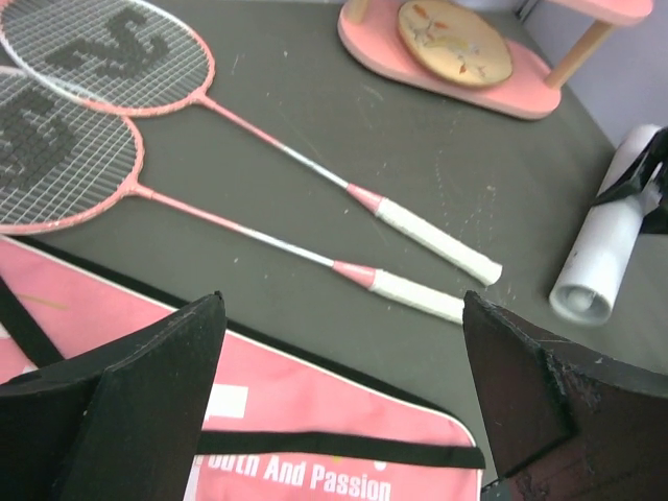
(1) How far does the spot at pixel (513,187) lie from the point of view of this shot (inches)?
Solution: 23.3
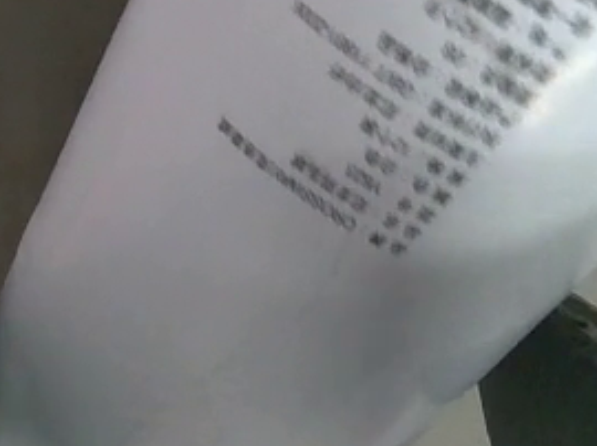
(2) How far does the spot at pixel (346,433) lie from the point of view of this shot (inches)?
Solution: 4.3
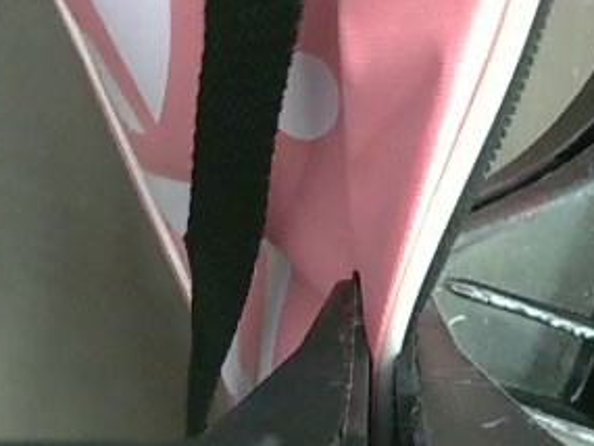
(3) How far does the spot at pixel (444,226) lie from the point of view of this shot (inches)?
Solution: 4.1
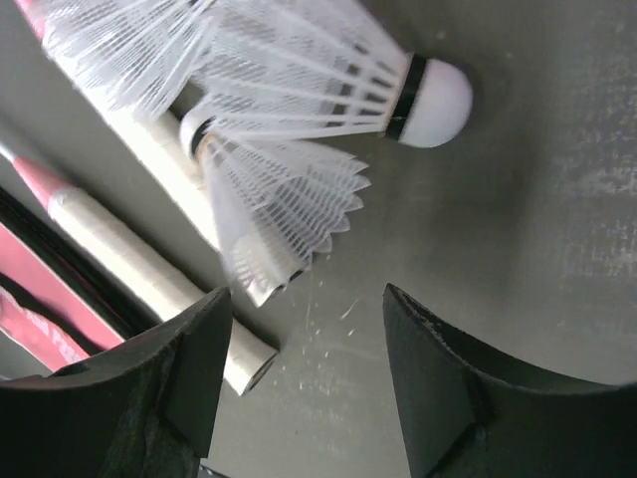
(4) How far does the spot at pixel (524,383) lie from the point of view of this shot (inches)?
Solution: 2.6
